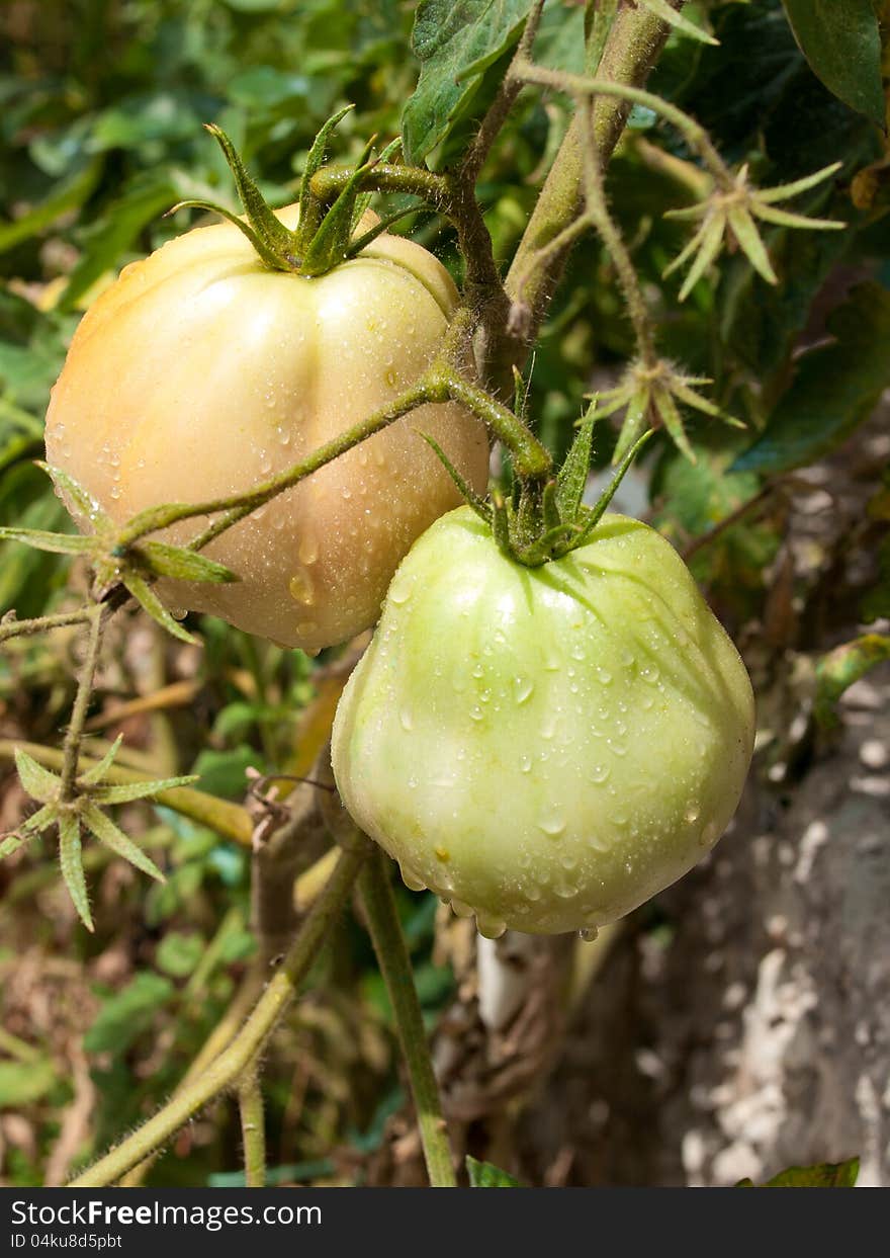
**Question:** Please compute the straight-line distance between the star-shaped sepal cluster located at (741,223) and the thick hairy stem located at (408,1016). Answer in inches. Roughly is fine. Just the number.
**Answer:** 8

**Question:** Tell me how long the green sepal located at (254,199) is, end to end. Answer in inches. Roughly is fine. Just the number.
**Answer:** 1

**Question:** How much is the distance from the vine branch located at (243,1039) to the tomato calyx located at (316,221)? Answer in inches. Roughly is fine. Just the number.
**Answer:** 7

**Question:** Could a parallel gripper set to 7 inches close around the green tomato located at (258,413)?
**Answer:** yes

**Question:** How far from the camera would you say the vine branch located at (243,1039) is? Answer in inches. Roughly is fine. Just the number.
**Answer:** 16

